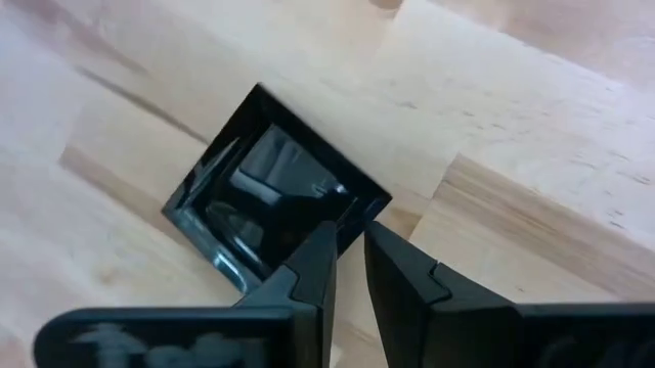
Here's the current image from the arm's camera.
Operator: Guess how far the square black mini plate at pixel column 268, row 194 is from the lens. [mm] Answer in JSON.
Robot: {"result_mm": 134}
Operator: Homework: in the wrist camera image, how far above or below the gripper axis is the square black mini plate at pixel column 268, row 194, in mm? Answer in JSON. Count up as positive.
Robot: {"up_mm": 4}
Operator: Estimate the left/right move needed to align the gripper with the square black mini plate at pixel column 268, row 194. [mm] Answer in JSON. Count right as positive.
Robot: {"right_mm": -34}
